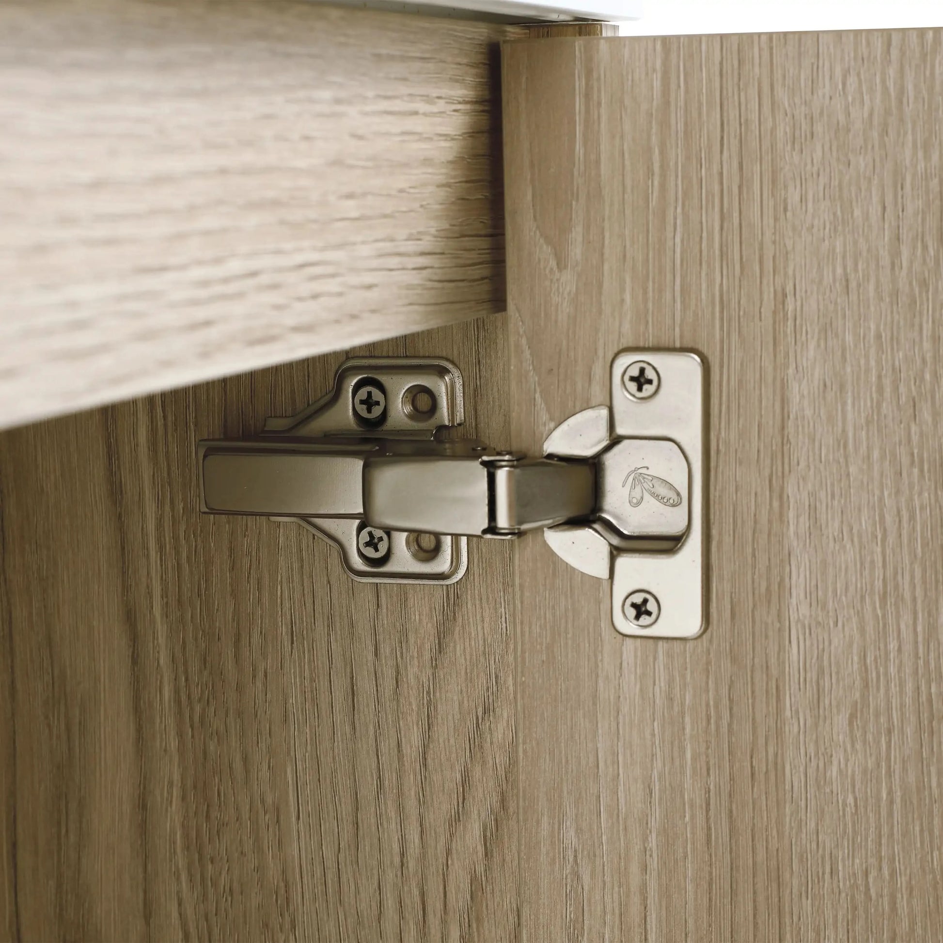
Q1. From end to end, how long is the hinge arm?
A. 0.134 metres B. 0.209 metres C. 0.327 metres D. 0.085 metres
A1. D.

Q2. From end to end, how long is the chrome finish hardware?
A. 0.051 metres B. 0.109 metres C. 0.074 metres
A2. B.

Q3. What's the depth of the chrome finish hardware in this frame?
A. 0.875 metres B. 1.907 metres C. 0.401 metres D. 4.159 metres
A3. C.

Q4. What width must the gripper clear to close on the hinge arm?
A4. 0.018 metres

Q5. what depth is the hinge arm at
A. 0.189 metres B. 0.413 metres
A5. B.

